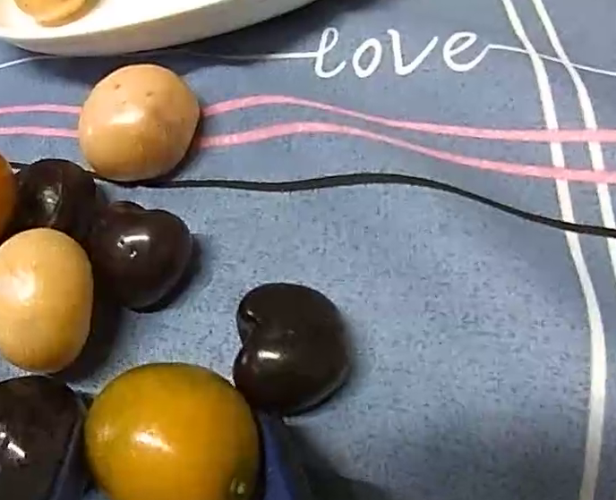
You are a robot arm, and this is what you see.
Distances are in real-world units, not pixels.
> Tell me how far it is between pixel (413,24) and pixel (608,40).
around 3.2 inches
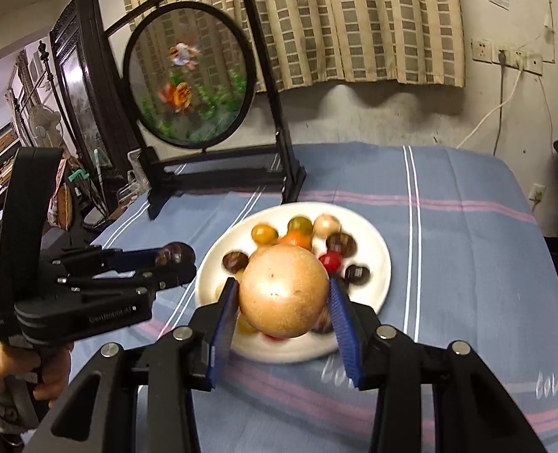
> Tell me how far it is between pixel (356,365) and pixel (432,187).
around 16.4 inches
